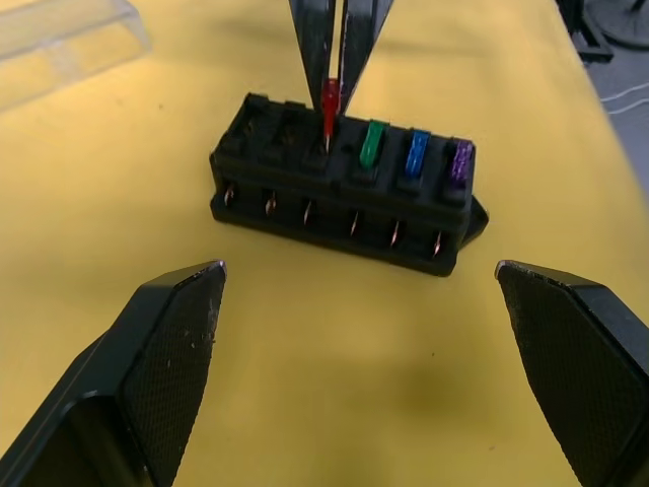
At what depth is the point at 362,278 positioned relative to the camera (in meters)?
0.152

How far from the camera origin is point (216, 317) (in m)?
0.096

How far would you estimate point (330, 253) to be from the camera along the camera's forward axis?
15.7 centimetres

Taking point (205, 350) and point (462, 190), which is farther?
point (462, 190)

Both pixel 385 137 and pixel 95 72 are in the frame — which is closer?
pixel 385 137

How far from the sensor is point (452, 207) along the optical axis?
134 mm

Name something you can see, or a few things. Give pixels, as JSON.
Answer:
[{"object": "clear cover", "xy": [61, 37]}]

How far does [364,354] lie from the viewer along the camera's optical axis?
0.435 feet

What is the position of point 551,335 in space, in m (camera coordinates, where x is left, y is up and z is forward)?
(-0.045, -0.018, 0.078)

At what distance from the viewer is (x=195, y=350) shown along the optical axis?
0.080m

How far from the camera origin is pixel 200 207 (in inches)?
6.53

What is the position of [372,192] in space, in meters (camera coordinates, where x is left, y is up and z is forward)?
(-0.016, 0.017, 0.136)

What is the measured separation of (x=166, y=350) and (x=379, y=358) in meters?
0.081

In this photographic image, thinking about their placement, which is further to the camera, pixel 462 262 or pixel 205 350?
pixel 462 262

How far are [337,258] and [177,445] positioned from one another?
95 mm

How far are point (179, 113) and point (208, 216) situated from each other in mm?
64

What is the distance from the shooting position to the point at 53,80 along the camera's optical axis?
0.652 ft
